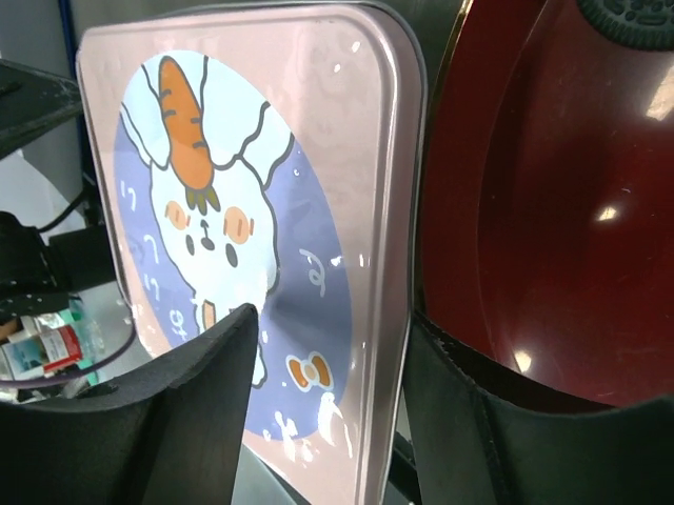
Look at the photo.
- Could you work out how far sideways the hand needs to shift to line up with the lid near (256, 142)? Reply in plain English.
- My estimate is 2.2 cm to the left.
- Estimate how far from the lens the lid near (256, 142) is. Reply in plain English.
- Somewhere near 13.0 cm.
